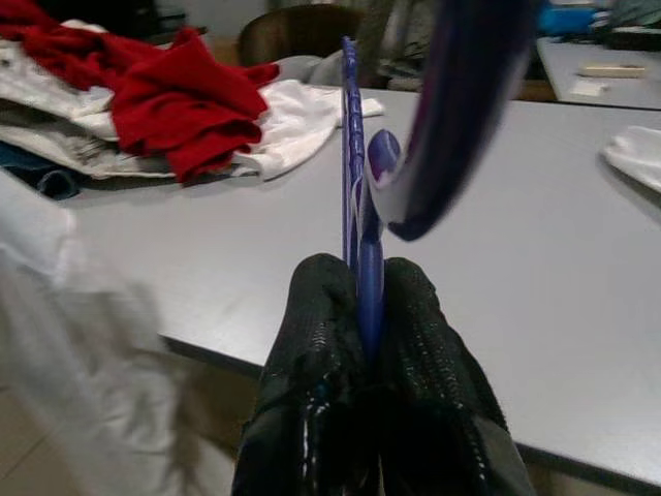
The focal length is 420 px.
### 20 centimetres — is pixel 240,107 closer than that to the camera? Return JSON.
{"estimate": false}

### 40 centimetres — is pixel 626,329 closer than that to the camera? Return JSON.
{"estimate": true}

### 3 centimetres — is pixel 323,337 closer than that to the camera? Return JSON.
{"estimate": false}

